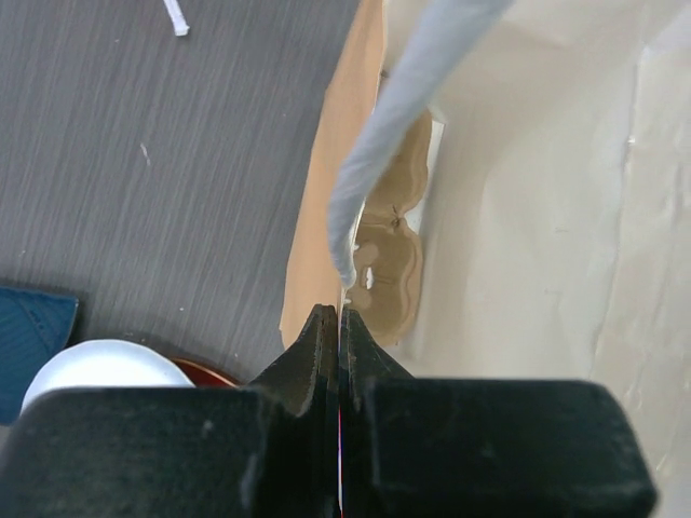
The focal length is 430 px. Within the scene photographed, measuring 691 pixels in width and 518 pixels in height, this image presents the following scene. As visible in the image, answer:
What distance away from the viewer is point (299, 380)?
81mm

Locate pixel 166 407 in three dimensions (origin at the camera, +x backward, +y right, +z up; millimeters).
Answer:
(-33, -14, -12)

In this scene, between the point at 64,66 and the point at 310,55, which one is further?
the point at 64,66

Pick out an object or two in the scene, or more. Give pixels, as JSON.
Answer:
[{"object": "carrier", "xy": [391, 259]}]

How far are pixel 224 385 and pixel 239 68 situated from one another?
30.3cm

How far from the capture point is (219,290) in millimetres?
424

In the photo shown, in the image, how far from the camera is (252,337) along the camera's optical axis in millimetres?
424

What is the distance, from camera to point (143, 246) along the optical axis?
42.9 cm

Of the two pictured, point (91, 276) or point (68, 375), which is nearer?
point (68, 375)

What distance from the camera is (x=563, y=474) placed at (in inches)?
1.19

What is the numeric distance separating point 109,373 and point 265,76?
1.064 ft

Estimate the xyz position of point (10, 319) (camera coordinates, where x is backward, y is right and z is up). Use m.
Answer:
(-0.431, -0.346, -0.060)

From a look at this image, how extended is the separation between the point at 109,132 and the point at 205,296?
7.52 inches

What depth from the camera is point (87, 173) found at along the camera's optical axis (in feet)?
1.408

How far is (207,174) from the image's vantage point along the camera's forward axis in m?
0.414

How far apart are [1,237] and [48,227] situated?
0.057 m

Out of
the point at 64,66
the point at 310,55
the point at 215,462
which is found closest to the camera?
the point at 215,462

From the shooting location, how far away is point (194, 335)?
1.416 feet
